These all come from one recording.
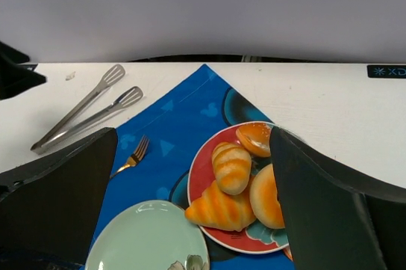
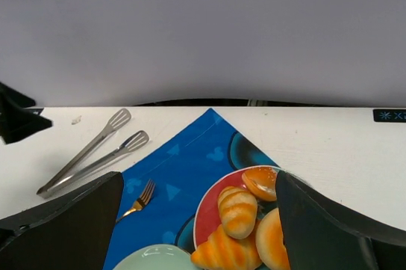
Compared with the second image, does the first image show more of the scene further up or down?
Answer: down
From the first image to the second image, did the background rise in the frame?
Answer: no
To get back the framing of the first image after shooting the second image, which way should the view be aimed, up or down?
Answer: down
